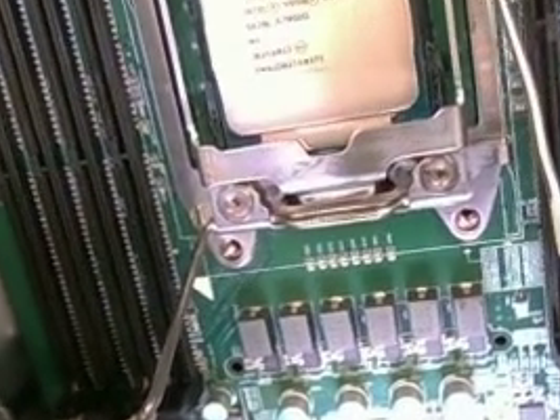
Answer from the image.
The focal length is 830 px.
* **depth of the spot at pixel (244,133):** 18.5 centimetres
* **Euclidean distance the spot at pixel (351,198) to the spot at pixel (244,133):** 2.8 centimetres
* **camera range to the spot at pixel (477,381):** 20.4 centimetres
* **true distance the spot at pixel (374,389) to the spot at pixel (477,381):** 2.6 centimetres
* **the spot at pixel (363,410) → the spot at pixel (248,202) length:** 6.0 centimetres
* **the spot at pixel (307,150) depth:** 18.5 centimetres
* **the spot at pixel (374,389) range from camera:** 20.8 centimetres
